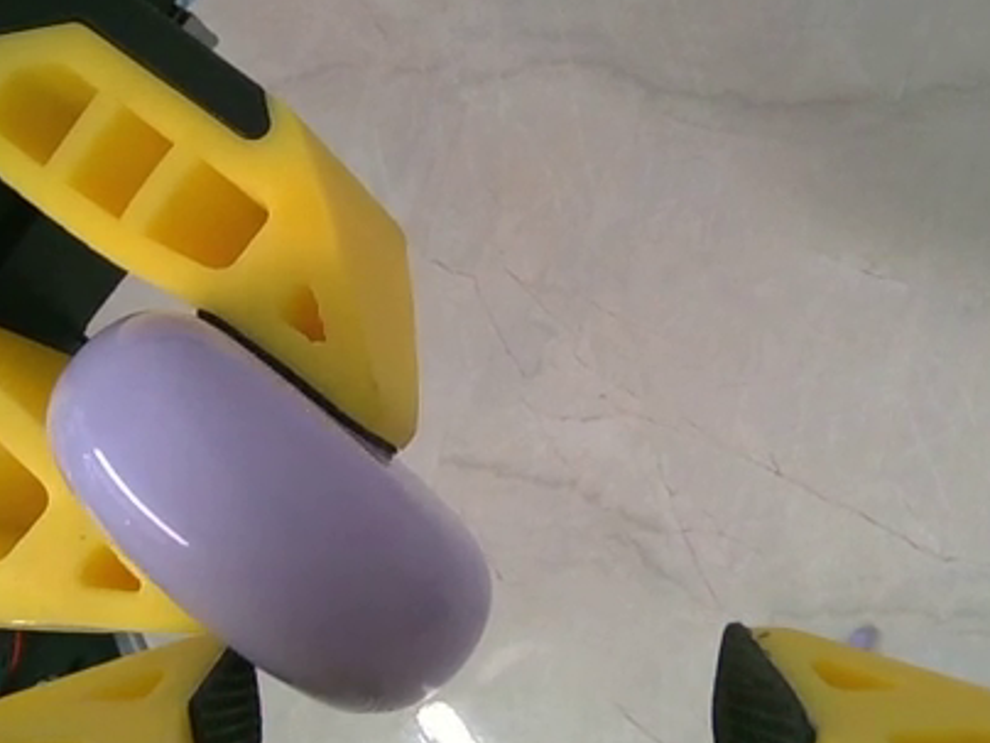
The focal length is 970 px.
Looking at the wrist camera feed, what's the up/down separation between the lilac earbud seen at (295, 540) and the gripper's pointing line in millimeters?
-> Up: 18 millimetres.
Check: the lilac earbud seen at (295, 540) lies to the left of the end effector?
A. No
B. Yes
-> B. Yes
